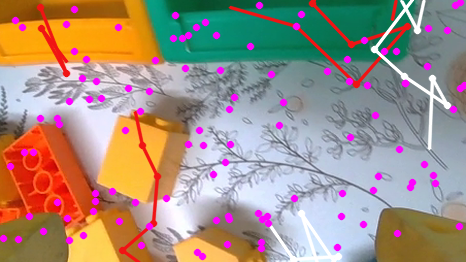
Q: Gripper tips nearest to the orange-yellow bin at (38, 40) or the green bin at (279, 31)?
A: Looks like the green bin.
